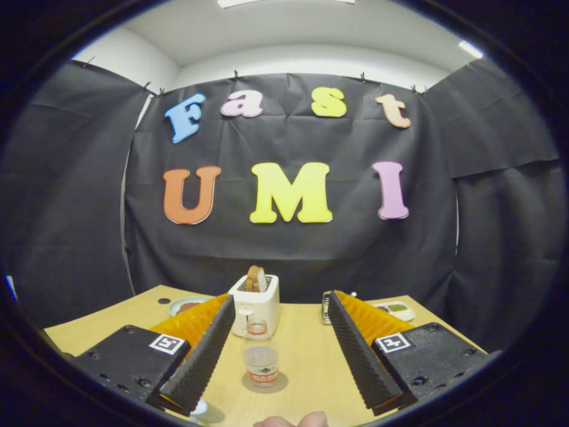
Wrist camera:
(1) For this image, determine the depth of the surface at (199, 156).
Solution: ~92.2 centimeters.
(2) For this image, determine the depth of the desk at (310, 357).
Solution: ~34.8 centimeters.
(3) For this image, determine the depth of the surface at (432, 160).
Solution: ~78.4 centimeters.
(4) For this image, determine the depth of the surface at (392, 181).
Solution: ~79.2 centimeters.
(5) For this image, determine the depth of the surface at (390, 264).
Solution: ~75.4 centimeters.
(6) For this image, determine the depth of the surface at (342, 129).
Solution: ~88.6 centimeters.
